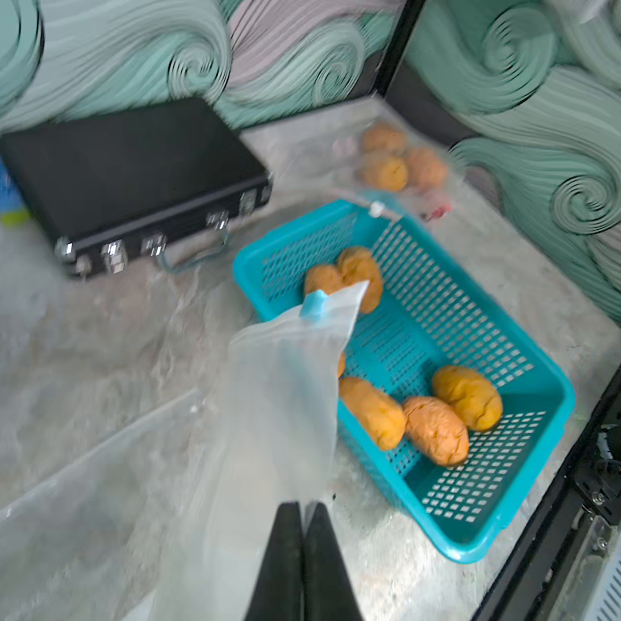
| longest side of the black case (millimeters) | 296 |
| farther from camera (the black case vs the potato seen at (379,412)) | black case |
